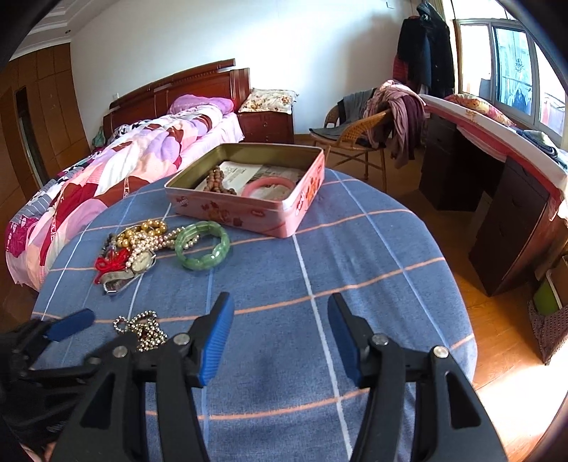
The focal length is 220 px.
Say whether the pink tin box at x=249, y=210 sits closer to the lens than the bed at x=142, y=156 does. yes
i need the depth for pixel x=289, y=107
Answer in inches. 68.7 inches
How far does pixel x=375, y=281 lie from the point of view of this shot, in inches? 7.1 inches
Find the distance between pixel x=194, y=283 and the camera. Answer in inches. 8.1 inches
